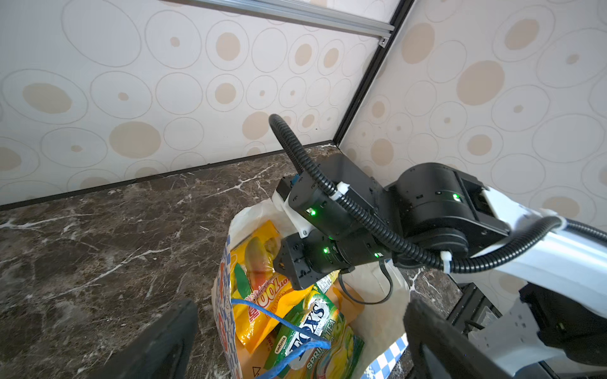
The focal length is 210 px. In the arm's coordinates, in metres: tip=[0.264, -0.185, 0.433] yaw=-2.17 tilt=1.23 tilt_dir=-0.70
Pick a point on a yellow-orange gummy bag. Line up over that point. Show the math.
Yellow-orange gummy bag: pixel (263, 295)
Where the gripper would land: below the picture
Error right in the picture ≈ 0.017 m
Error up in the picture ≈ 0.088 m
Picture right, in the arm's axes = (cos(yaw), sin(yaw)) = (cos(-2.17), sin(-2.17)) = (-0.564, -0.826)
Picture up, in the arm's axes = (-sin(yaw), cos(yaw)) = (0.826, -0.564)
Move = error right × picture right + error up × picture up = 0.017 × (-0.564, -0.826) + 0.088 × (0.826, -0.564) = (0.063, -0.064) m
New position = tip + move = (0.264, -0.185) + (0.063, -0.064) = (0.327, -0.249) m
Length of the move = √(0.063² + (-0.064)²) = 0.090 m
Lined up before moving (within 0.02 m)? 0.090 ≥ 0.02, so no
